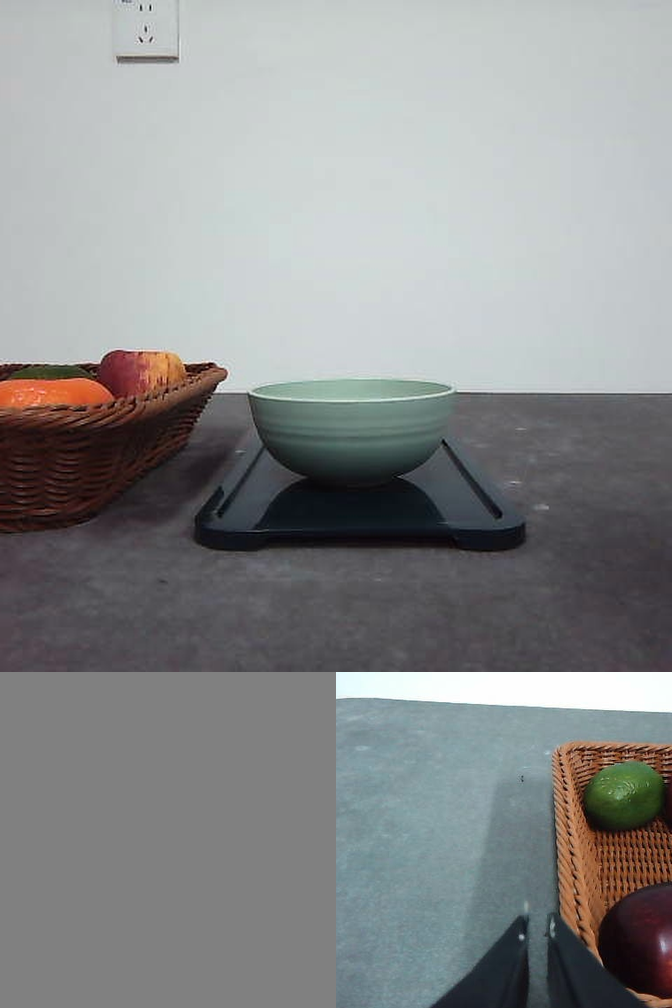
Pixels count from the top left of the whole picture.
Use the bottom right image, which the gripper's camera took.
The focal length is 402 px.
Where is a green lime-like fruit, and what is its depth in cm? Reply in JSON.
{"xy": [624, 794], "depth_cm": 33.0}
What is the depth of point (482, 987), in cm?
8.4
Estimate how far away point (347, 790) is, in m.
0.430
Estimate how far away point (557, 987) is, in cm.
10.0
